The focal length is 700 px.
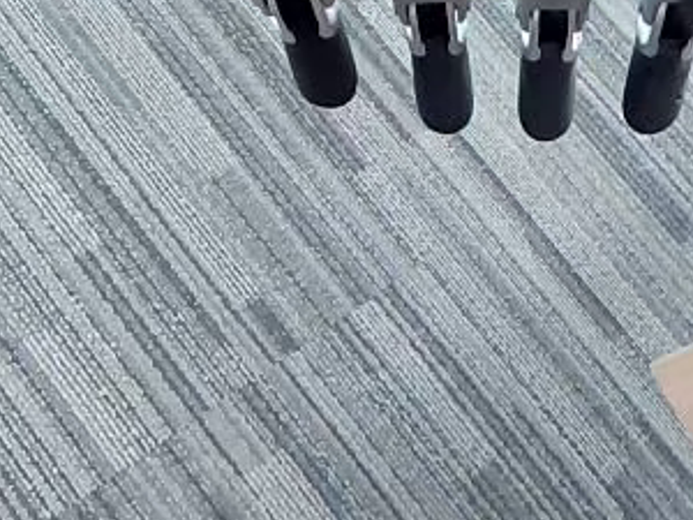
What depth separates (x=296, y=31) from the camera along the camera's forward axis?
0.513 feet

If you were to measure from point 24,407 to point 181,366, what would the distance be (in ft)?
0.306

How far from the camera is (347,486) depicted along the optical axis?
50.4cm

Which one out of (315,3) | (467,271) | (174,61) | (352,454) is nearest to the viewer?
(315,3)

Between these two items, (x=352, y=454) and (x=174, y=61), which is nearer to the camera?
(x=352, y=454)

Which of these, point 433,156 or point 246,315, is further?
point 433,156

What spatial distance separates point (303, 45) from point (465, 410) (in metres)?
0.405

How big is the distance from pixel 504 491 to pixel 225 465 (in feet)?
0.635

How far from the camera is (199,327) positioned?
536 millimetres

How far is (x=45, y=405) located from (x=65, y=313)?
0.061m

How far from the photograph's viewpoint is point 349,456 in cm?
51.0

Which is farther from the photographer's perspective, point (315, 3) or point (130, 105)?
point (130, 105)

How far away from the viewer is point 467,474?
50.6cm

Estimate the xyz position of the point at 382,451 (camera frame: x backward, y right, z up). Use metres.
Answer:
(-0.511, 0.027, -0.136)

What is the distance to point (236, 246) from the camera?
557 mm

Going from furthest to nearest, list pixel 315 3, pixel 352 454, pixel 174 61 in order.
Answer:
pixel 174 61
pixel 352 454
pixel 315 3

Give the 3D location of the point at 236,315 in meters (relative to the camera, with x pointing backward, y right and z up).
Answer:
(-0.540, -0.074, -0.039)

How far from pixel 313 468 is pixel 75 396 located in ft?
0.525

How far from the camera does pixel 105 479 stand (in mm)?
505

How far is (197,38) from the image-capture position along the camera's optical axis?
0.610 m

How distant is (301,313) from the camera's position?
21.31 inches

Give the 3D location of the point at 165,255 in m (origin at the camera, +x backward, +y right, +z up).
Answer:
(-0.552, -0.124, 0.004)
